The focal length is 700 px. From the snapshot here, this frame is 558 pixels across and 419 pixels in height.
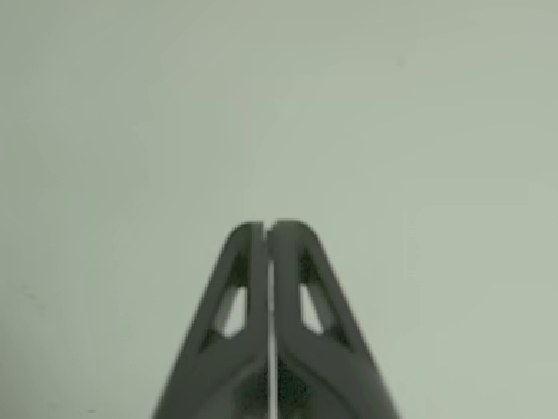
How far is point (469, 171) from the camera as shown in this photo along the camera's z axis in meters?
0.735

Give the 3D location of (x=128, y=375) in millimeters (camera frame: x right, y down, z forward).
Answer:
(-188, 209, 885)

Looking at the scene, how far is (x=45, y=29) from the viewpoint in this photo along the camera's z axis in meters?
0.655

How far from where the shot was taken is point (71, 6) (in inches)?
25.33

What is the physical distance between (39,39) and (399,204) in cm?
40.3

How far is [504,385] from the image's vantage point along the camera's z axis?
88.9 centimetres

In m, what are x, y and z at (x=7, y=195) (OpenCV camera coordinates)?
(-0.292, -0.015, 0.751)

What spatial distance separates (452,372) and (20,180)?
558 mm

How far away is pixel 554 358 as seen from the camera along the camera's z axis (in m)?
0.863

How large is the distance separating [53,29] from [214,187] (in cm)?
22.6

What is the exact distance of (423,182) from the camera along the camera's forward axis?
742mm

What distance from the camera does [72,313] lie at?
834 mm

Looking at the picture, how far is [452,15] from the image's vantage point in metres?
0.650

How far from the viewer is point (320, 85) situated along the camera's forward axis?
2.249 ft

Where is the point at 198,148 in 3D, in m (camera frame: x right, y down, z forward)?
(-0.081, -0.063, 0.721)
